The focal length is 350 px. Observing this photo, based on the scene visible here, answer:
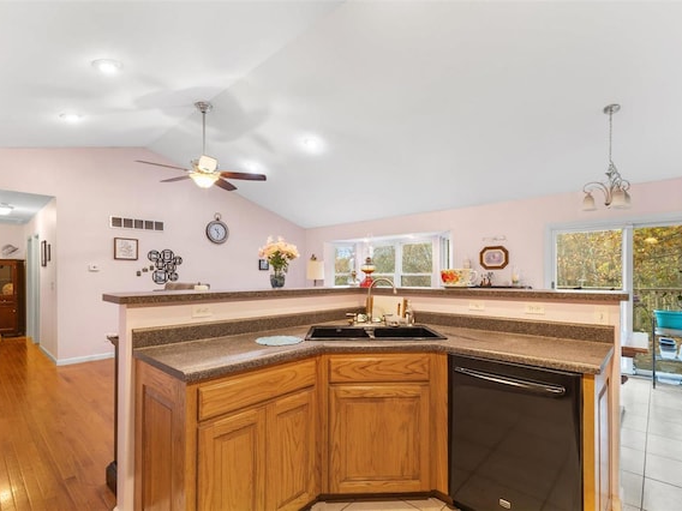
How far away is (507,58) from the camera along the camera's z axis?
2.70 meters

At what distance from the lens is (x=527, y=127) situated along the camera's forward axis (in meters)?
3.44

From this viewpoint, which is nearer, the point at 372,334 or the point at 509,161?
the point at 372,334

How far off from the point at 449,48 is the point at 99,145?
4942 mm

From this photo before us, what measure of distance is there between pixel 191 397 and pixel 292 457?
65 centimetres

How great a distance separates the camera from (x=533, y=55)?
8.59 ft

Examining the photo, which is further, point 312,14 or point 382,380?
point 312,14

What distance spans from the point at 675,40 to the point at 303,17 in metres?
2.59

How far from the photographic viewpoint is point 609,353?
1.63 m

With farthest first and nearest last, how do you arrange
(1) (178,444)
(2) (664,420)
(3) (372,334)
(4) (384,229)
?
(4) (384,229), (2) (664,420), (3) (372,334), (1) (178,444)

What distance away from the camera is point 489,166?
13.9ft

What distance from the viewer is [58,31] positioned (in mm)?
2261

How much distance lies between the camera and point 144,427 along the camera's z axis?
5.43 feet

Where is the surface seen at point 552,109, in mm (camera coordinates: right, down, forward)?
(1963, -1350, 3131)

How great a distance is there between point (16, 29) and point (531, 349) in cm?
346

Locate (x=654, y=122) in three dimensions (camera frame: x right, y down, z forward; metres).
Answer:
(2.87, -1.21, 3.05)

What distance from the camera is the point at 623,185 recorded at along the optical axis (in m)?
4.00

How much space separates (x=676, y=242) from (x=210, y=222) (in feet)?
22.3

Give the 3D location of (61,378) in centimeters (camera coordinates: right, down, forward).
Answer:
(-329, 145, 424)

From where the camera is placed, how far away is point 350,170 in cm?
502

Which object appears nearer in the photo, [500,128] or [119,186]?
[500,128]

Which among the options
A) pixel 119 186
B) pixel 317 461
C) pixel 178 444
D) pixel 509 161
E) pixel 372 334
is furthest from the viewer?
pixel 119 186

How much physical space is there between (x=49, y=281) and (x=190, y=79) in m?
3.97
